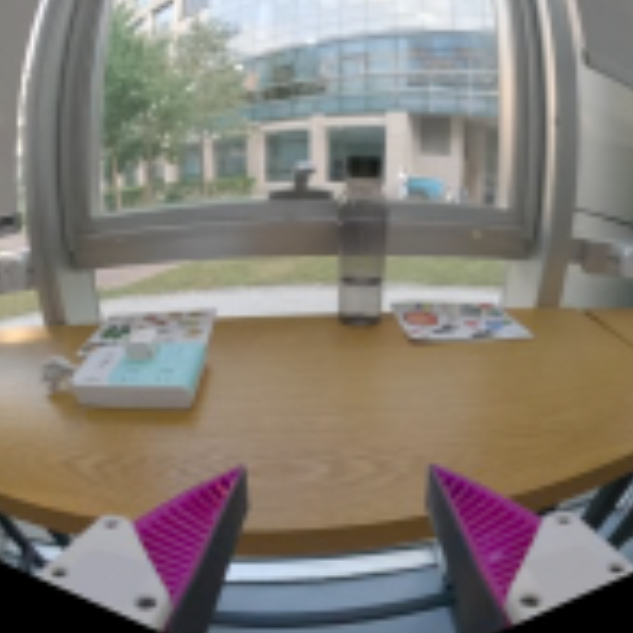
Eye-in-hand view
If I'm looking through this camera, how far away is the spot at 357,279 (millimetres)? 569
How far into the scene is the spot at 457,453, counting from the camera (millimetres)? 325
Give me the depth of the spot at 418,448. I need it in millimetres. 336
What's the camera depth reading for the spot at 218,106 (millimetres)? 574
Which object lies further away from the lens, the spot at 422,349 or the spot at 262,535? spot at 422,349
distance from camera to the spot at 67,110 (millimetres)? 508
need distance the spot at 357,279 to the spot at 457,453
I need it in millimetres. 314
